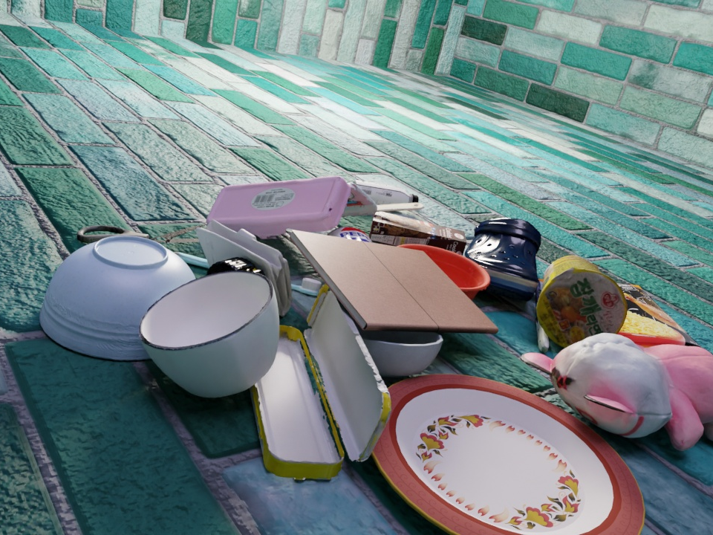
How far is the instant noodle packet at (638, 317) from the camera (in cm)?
89.2
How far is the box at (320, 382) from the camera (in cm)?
58.3
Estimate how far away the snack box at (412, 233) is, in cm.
102.4
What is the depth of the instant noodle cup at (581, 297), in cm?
82.4
